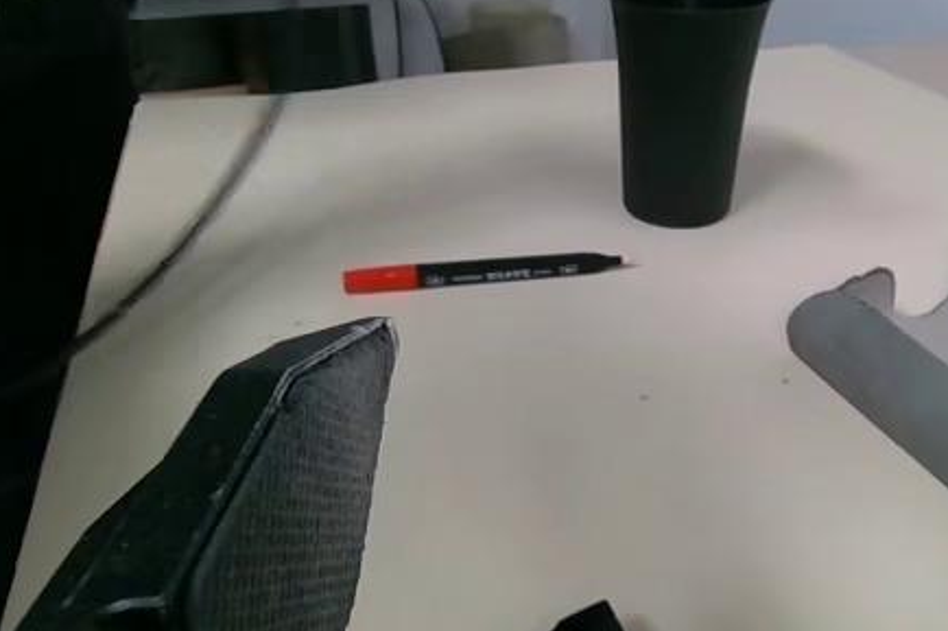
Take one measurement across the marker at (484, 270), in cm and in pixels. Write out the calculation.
Physical size ≈ 12.8 cm
Endpoints: (343, 283), (622, 259)
Size in pixels = √((622 - 343)² + (283 - 259)²) = 280 px
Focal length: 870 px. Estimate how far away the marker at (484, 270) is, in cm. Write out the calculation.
Depth = focal length · physical size / size in pixels = 870 · 12.8 / 280 = 39.8 cm
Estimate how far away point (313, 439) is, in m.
0.077
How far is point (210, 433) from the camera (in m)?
0.069
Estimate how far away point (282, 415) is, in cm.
7.2
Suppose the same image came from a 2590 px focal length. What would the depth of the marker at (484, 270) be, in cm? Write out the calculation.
Depth = focal length · physical size / size in pixels = 2590 · 12.8 / 280 = 118.4 cm
